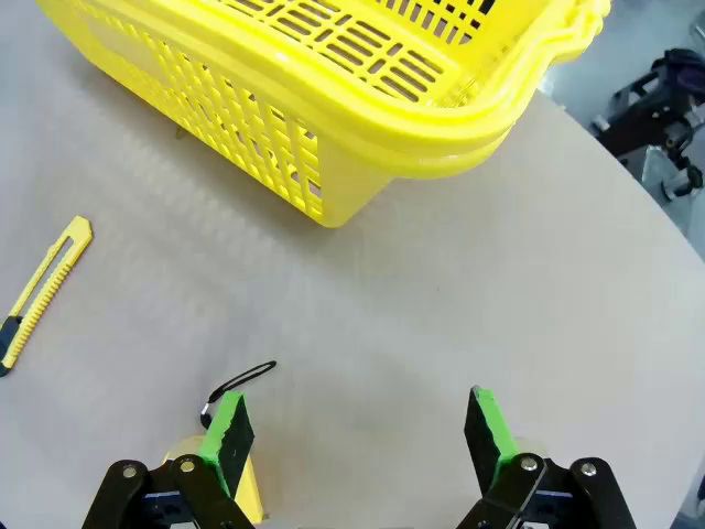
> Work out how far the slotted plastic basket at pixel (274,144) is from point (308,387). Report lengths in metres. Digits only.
0.153
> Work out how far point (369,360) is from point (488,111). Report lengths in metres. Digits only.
0.200
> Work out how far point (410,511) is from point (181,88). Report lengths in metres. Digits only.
0.286
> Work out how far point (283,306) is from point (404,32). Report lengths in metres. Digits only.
0.251
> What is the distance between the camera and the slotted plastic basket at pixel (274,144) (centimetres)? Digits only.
15.6
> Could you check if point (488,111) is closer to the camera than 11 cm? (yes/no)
Yes
